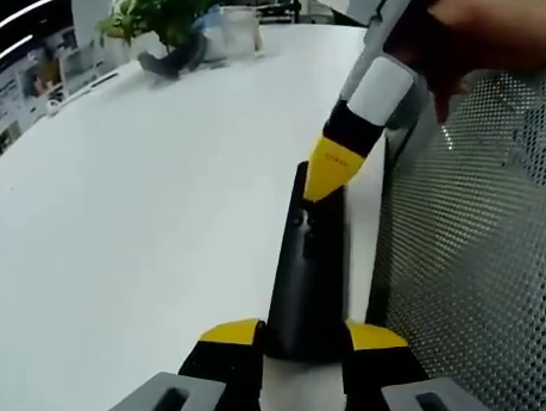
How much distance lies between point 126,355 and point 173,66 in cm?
56.1

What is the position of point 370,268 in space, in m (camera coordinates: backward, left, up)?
(-0.149, -0.061, -0.041)

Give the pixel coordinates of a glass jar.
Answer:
(239, 30)

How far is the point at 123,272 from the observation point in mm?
163

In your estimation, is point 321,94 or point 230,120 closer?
point 230,120

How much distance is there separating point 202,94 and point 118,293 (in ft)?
1.122

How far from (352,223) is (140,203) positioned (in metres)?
0.186

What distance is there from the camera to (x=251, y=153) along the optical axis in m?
0.249

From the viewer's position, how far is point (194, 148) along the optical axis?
10.50 inches

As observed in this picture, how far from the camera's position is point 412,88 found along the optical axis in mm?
97

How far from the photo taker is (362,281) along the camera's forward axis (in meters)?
0.143

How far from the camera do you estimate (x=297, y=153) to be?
0.797 feet

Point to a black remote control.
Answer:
(305,272)

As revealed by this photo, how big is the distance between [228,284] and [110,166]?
232 millimetres

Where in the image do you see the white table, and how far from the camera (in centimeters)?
[126,199], 21.9 centimeters

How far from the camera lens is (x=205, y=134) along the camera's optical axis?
288mm

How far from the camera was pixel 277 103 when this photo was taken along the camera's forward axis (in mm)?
331

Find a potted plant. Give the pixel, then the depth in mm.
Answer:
[168,2], 420 mm

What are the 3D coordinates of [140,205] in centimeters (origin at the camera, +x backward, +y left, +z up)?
(-21.1, 12.3, -0.1)

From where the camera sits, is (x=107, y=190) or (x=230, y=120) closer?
(x=107, y=190)

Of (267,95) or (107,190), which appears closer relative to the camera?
(107,190)
